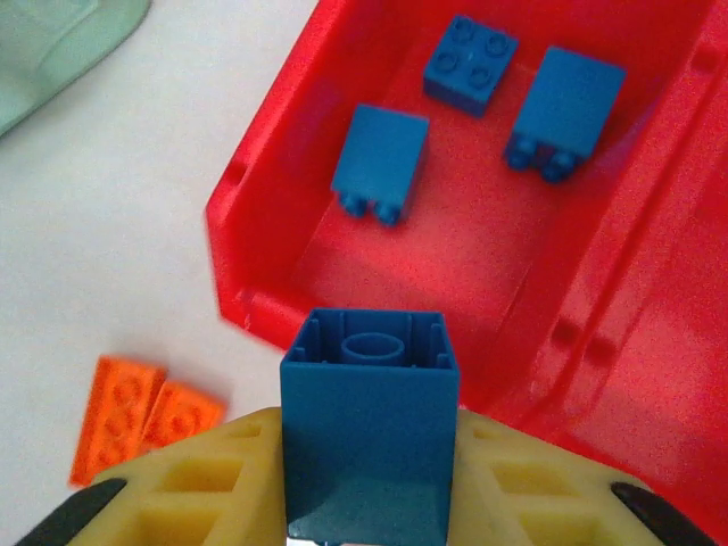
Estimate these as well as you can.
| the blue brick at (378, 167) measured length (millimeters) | 45 |
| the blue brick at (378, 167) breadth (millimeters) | 32 |
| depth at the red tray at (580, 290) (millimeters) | 125 |
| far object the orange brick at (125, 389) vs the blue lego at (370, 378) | orange brick |
